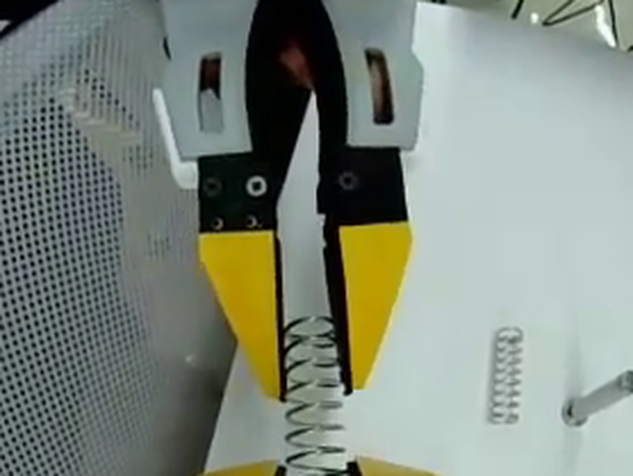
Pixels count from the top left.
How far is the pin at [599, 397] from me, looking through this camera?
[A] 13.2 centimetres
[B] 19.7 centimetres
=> [B] 19.7 centimetres
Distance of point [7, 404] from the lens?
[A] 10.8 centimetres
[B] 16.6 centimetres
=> [B] 16.6 centimetres
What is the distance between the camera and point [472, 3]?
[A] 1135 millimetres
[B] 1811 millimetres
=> [B] 1811 millimetres
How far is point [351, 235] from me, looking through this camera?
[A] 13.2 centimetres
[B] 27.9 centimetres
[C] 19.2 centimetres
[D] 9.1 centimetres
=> [A] 13.2 centimetres
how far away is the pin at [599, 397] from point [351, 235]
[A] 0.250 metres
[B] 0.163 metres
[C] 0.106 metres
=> [B] 0.163 metres
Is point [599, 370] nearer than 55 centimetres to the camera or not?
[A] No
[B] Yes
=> [B] Yes
